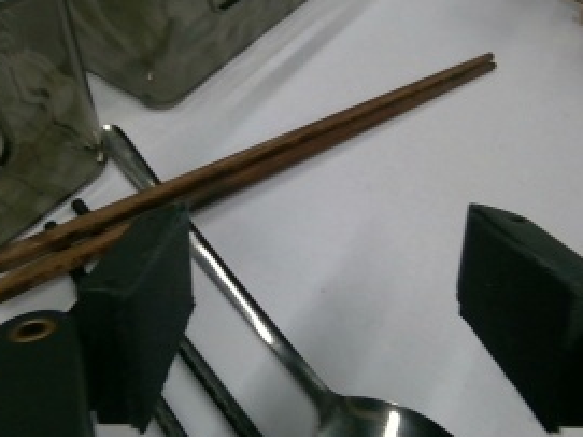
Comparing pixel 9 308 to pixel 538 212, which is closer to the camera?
pixel 9 308

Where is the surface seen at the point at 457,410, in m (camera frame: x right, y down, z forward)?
(0.051, 0.058, 0.144)

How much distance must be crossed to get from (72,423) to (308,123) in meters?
0.176

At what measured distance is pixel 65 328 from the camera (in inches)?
2.51

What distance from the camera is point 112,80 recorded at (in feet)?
0.671

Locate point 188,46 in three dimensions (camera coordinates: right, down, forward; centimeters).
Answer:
(-4.3, -7.1, 19.1)

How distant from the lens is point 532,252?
0.078 m

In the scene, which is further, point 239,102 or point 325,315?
point 239,102

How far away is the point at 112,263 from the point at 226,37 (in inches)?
6.50

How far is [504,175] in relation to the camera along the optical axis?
20.5 cm

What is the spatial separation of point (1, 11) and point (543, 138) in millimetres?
222

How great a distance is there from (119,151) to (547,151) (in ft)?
0.628

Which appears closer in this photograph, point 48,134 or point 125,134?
point 48,134

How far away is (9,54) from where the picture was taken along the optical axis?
11.9 cm

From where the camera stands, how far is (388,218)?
18.4cm

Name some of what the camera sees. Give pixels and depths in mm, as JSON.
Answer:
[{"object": "metal spoon", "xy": [368, 429], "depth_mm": 129}]

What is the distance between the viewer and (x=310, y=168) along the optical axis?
0.640 feet

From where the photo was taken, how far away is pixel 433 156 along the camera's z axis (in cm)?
20.7
